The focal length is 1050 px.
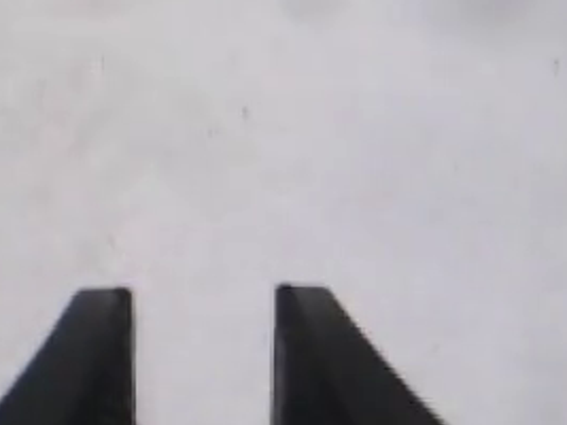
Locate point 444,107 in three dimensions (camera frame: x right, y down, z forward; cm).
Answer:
(5.5, -3.6, 36.1)

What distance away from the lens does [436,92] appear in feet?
1.195

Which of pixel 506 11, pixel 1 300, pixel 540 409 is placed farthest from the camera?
pixel 506 11

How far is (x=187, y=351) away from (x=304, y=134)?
86 millimetres

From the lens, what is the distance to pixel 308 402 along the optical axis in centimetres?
9.5

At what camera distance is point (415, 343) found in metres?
0.316

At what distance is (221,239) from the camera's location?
13.44 inches

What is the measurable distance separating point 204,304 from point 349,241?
1.95 inches

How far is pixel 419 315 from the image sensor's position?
32.0cm

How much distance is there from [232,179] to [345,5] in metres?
0.087

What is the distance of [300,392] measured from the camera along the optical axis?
10.0 cm

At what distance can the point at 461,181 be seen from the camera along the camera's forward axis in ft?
1.128

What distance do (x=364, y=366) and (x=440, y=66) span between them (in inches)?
11.16

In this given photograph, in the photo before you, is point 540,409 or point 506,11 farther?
point 506,11

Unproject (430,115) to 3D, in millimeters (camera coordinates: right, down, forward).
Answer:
(50, -33, 360)

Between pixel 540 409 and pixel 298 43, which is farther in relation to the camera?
pixel 298 43

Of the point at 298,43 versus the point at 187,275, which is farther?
the point at 298,43

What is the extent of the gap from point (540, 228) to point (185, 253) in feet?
0.360

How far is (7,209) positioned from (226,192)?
7.6 centimetres

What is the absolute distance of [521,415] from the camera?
0.302 m

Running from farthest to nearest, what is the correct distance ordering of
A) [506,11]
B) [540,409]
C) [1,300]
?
[506,11] > [1,300] > [540,409]

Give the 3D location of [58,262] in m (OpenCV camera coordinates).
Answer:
(-0.074, 0.017, 0.344)

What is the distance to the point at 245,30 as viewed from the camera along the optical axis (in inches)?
15.35
